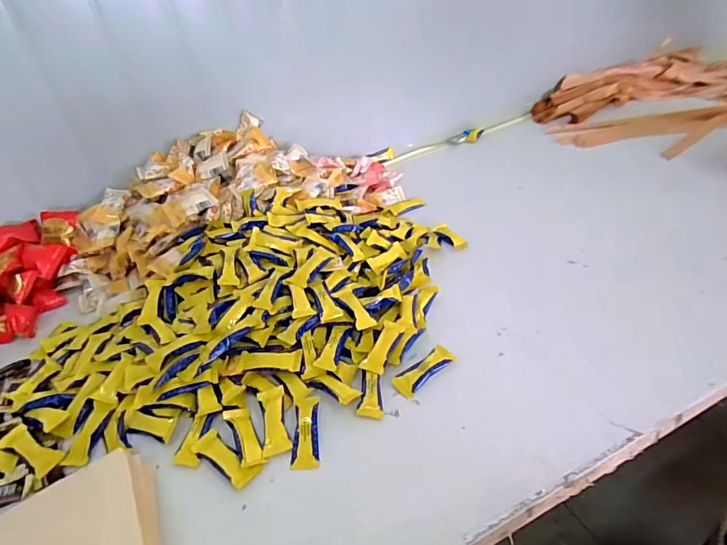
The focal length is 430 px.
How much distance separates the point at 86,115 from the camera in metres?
0.685

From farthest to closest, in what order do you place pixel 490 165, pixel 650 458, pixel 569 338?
pixel 650 458 → pixel 490 165 → pixel 569 338

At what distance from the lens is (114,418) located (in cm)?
44.3

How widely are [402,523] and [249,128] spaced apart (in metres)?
0.670

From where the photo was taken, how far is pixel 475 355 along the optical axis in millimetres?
455

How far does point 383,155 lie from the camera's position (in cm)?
91.5

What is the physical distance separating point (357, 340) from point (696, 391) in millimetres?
323

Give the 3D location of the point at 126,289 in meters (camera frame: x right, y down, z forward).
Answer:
(-0.351, 0.026, 0.642)

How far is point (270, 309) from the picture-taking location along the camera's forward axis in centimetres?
48.8

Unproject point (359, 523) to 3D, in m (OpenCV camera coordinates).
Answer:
(-0.003, 0.192, 0.333)

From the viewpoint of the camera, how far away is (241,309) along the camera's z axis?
49.1cm

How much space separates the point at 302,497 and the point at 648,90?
1.217 meters

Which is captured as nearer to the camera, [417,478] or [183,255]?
[417,478]

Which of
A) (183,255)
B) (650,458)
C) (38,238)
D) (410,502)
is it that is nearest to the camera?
(410,502)

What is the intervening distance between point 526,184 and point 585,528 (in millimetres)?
762

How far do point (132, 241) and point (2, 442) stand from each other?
1.038ft

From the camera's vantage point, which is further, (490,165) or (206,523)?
(490,165)

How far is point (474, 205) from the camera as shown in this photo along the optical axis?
756mm

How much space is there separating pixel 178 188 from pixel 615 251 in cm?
64.1

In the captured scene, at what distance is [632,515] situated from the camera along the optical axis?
922 millimetres

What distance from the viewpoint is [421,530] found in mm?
323

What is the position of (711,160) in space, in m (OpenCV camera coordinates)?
(0.574, -0.185, 0.715)
